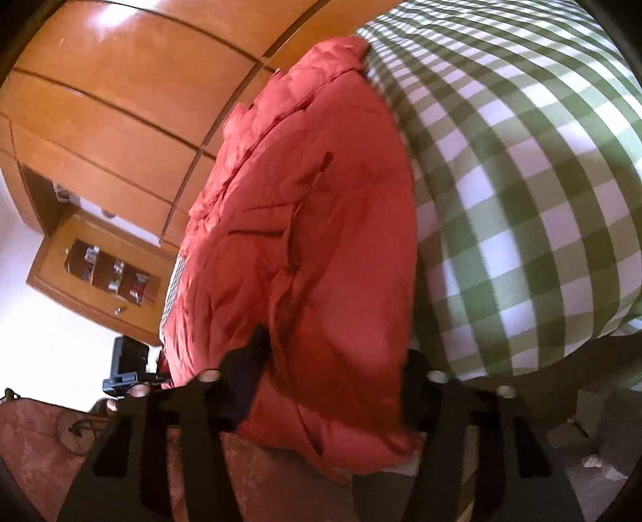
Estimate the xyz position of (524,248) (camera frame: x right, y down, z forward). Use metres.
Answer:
(0.080, -0.008, 0.074)

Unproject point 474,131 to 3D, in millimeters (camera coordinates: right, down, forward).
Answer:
(79, -71, 96)

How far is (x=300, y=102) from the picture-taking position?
0.783 ft

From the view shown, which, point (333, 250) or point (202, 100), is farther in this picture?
point (202, 100)

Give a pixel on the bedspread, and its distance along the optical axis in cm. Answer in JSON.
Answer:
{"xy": [522, 181], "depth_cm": 7.4}

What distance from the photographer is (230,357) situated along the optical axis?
91 millimetres

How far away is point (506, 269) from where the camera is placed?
80mm

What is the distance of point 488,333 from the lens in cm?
8.1

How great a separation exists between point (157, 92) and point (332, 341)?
0.85 metres

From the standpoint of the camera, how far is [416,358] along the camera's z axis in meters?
0.09

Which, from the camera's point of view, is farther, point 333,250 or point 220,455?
point 333,250

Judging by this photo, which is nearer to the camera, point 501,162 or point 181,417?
point 181,417

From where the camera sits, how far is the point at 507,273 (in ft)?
0.26

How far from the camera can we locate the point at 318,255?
12.8 cm

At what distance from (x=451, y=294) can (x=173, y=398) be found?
11.8 centimetres

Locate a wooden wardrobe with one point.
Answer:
(120, 92)

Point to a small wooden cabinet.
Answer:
(100,277)

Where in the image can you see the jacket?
(313, 225)

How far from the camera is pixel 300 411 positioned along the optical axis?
10.4 centimetres

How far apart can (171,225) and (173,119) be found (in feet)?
1.89
